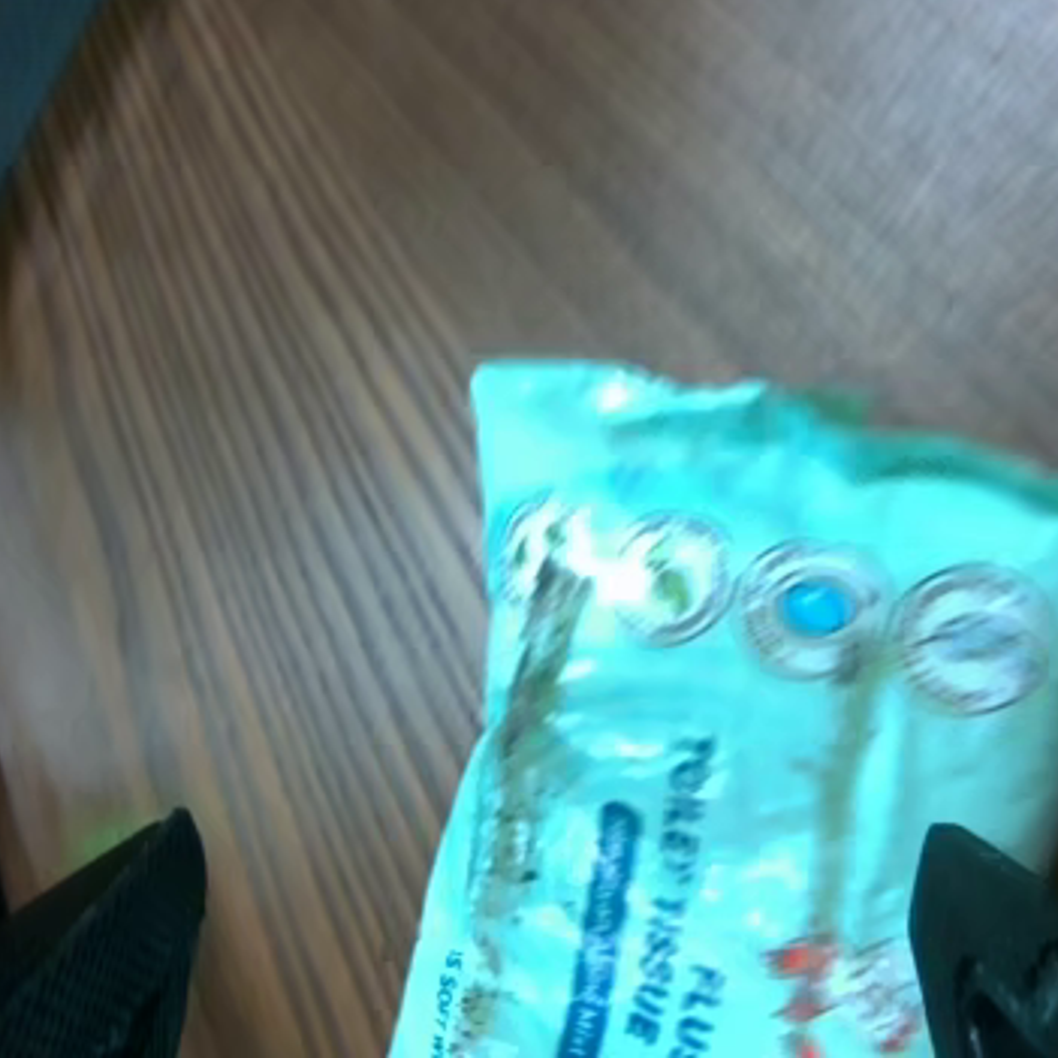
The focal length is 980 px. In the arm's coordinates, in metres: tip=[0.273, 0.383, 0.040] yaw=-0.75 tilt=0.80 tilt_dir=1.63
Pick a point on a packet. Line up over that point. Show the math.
Packet: pixel (809, 727)
Going straight down, the gripper lands at: (656, 835)
Offset right in the picture ≈ 0.018 m
Offset up in the picture ≈ 0.013 m
Picture right, in the arm's axes = (cos(yaw), sin(yaw)) = (cos(-0.75), sin(-0.75)) = (0.732, -0.682)
Picture up, in the arm's axes = (-sin(yaw), cos(yaw)) = (0.682, 0.732)
Move = offset right × picture right + offset up × picture up = 0.018 × (0.732, -0.682) + 0.013 × (0.682, 0.732) = (0.022, -0.003) m
Target = tip + move = (0.273, 0.383) + (0.022, -0.003) = (0.295, 0.380) m
Length of the move = √(0.022² + (-0.003)²) = 0.022 m
Lined up before the move (within 0.02 m)? 0.022 ≥ 0.02, so no
